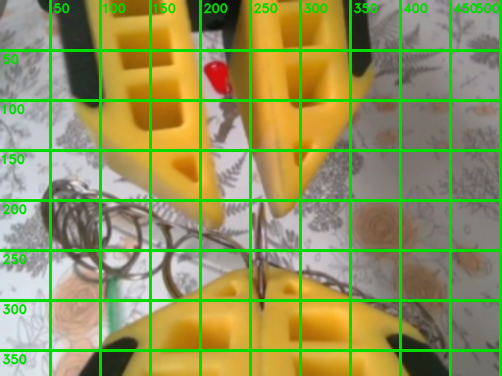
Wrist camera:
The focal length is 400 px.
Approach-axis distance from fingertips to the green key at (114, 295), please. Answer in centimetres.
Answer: 11.3 cm.
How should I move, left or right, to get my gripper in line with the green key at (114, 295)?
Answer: Left.
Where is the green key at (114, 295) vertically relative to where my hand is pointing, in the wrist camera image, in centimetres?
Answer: Down by 12.0 cm.
